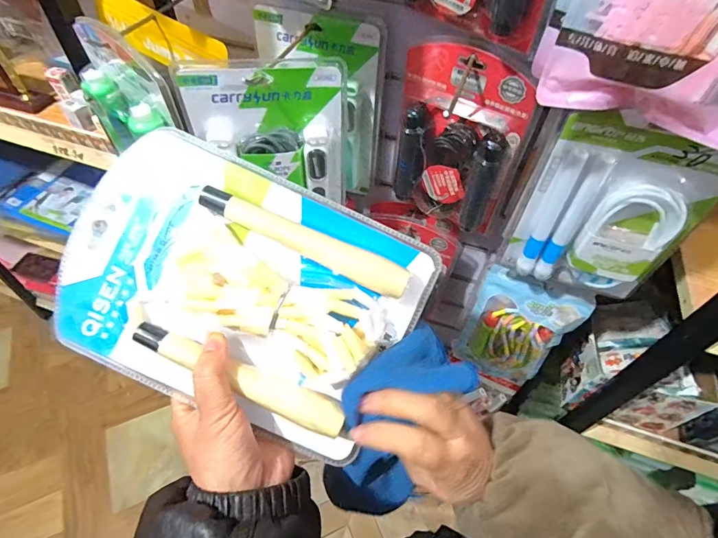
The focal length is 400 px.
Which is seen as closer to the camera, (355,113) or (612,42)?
(612,42)

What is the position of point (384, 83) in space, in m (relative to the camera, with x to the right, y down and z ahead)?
(0.034, -0.246, 0.536)

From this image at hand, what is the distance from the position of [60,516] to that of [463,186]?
137.6cm

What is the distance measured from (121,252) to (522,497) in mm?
334

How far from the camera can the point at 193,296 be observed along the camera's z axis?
27.6 cm

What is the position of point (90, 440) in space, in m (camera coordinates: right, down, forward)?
(-0.860, 0.552, 1.299)

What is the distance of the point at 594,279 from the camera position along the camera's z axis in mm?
491

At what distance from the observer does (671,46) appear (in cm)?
26.5

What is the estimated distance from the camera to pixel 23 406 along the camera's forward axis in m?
1.305

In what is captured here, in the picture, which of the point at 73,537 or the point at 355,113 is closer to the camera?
the point at 355,113

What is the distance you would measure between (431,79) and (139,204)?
0.348 meters

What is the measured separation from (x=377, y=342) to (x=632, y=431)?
0.714 m

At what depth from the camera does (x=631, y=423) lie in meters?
0.751

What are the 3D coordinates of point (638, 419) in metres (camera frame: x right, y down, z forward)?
(0.513, 0.277, 0.745)

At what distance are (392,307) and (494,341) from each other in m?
0.468

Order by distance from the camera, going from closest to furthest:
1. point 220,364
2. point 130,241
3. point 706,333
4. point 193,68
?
point 220,364
point 130,241
point 193,68
point 706,333

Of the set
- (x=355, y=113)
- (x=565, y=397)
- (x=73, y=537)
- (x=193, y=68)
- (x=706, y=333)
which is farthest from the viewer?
(x=73, y=537)

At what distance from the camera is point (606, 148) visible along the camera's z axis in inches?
15.33

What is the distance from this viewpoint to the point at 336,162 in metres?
0.497

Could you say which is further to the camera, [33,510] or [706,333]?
[33,510]

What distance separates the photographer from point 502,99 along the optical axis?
44.0 cm

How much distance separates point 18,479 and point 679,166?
5.487ft

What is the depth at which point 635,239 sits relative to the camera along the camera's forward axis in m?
0.439
